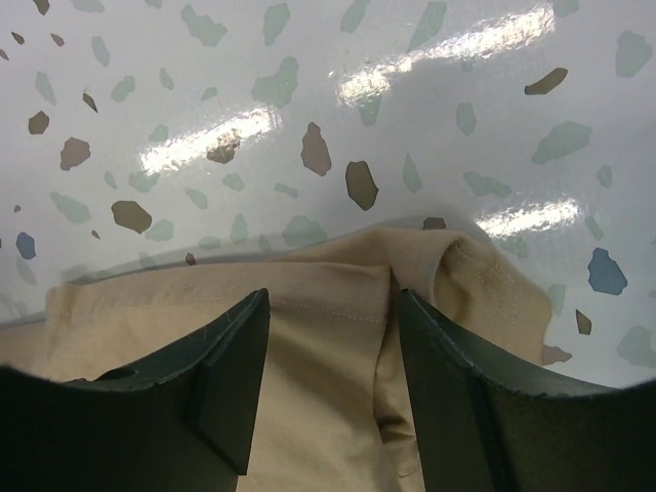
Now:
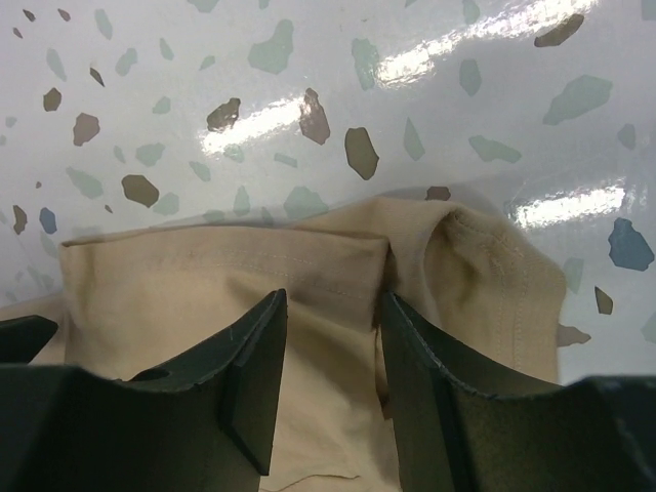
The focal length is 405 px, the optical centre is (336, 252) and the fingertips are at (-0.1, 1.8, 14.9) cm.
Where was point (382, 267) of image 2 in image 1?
[388, 291]
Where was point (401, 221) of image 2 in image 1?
[405, 249]
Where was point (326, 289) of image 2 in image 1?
[329, 314]
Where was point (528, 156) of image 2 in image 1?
[517, 191]
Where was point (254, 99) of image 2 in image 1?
[256, 131]
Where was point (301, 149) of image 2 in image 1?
[302, 179]
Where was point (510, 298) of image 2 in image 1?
[501, 322]
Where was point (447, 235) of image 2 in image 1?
[446, 263]
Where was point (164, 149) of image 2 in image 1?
[159, 176]
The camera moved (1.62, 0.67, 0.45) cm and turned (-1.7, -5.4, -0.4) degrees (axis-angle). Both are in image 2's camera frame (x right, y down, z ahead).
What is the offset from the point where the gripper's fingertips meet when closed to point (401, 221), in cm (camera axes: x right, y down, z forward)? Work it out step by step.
Match in image 1: (405, 249)
Lens distortion: small
Corrected for the turn = (405, 249) rotated by (1.7, 5.4, 0.4) degrees = (445, 237)
Parallax in x = 445 − 401 = 44 px
Pixels from centre = 445 − 336 = 109 px
Depth = (focal length × move right − pixels from centre × move ahead) ÷ parallax = (405 × 1.62 − 109 × 0.45) ÷ 44 = (656.1 − 49.05) ÷ 44 = 607.05 ÷ 44 = 13.8 cm
Right of the camera = (x − centre x) × depth ÷ focal length = (401 − 336) × 13.8 ÷ 405 = 2.2 cm
Down from the camera = (y − centre y) × depth ÷ focal length = (221 − 252) × 13.8 ÷ 405 = -1.1 cm
From the fingertips = (right, down, depth) − fingertips = (2.2, -1.1, 13.8) − (-0.1, 1.8, 14.9) = (2.3, -2.9, -1.1) cm
Between the fingers? no
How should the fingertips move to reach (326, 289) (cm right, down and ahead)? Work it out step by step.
Match in image 1: (329, 314)
Lens distortion: small
Corrected for the turn = (329, 314) rotated by (1.7, 5.4, 0.4) degrees = (367, 302)
Parallax in x = 367 − 326 = 41 px
Pixels from centre = 367 − 336 = 31 px
Depth = (focal length × move right − pixels from centre × move ahead) ÷ parallax = (405 × 1.62 − 31 × 0.45) ÷ 41 = (656.1 − 13.95) ÷ 41 = 642.15 ÷ 41 = 15.7 cm
Right of the camera = (x − centre x) × depth ÷ focal length = (326 − 336) × 15.7 ÷ 405 = -0.4 cm
Down from the camera = (y − centre y) × depth ÷ focal length = (289 − 252) × 15.7 ÷ 405 = 1.4 cm
From the fingertips = (right, down, depth) − fingertips = (-0.4, 1.4, 15.7) − (-0.1, 1.8, 14.9) = (-0.3, -0.4, 0.8) cm
Between the fingers? maybe
